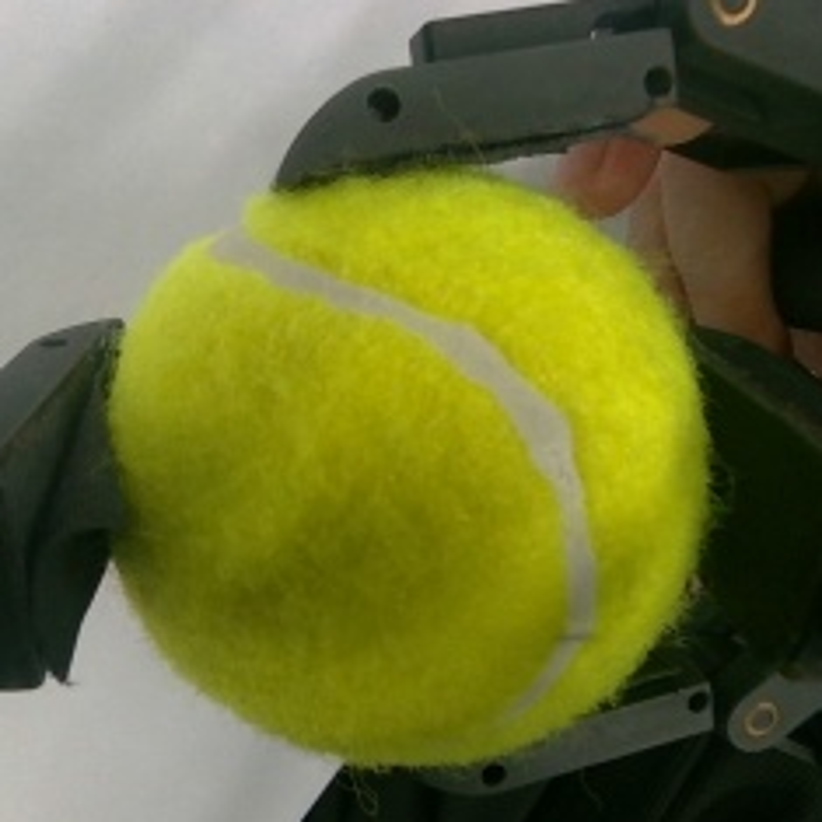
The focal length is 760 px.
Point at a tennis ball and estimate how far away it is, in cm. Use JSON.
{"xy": [407, 424], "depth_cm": 7.3}
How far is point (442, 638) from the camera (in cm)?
7.5
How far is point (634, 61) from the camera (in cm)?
7.9
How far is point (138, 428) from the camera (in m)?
0.09
